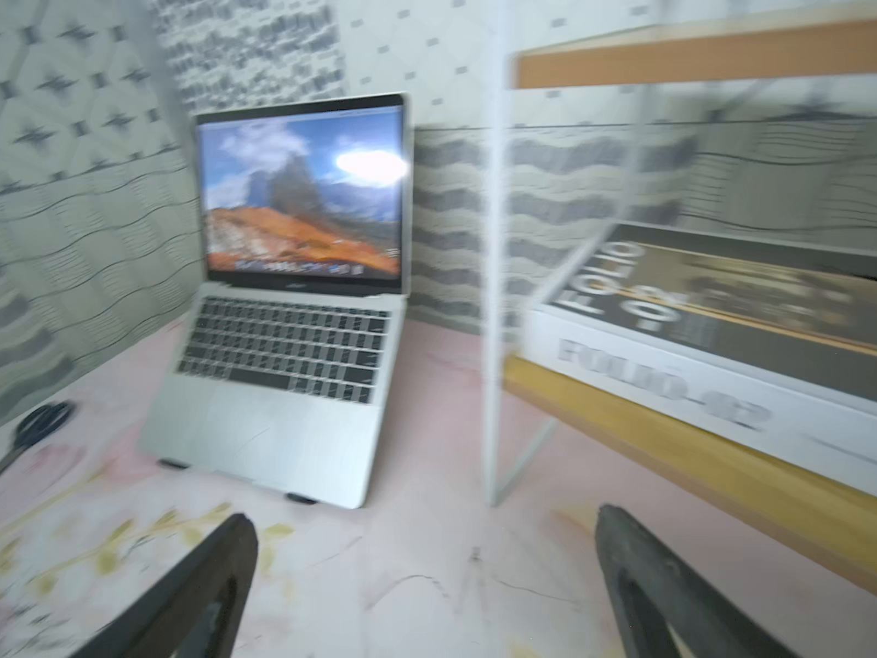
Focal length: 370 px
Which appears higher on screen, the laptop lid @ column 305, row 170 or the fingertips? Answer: The laptop lid @ column 305, row 170.
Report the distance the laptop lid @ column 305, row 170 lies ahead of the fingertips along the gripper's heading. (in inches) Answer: 16.1 inches.
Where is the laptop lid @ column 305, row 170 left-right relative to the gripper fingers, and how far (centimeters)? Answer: Left by 14.6 centimeters.
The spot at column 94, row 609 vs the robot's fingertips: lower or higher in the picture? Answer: Lower.
